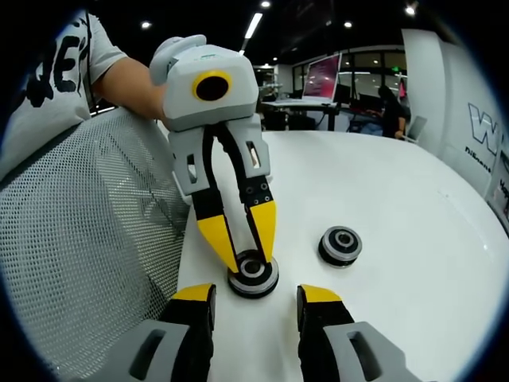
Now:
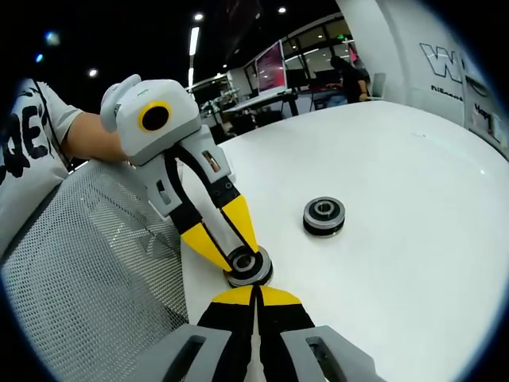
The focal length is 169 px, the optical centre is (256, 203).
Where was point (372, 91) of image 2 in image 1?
[409, 132]
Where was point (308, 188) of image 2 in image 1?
[330, 211]
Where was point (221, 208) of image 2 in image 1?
[249, 206]
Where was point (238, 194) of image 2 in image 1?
[270, 199]
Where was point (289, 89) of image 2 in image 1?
[334, 103]
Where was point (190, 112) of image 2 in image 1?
[250, 96]
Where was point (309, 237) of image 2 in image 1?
[321, 262]
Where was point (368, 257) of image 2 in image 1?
[368, 299]
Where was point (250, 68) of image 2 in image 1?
[298, 68]
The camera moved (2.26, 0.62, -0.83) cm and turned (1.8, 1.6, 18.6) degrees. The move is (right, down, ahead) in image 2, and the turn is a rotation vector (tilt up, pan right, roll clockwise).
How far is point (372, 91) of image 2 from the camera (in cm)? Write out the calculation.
In image 1: (409, 132)
Lens distortion: too large to triangulate
Depth ≈ 122.0 cm
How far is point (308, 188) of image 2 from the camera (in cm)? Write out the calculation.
In image 1: (330, 211)
Lens distortion: too large to triangulate
Depth ≈ 22.0 cm
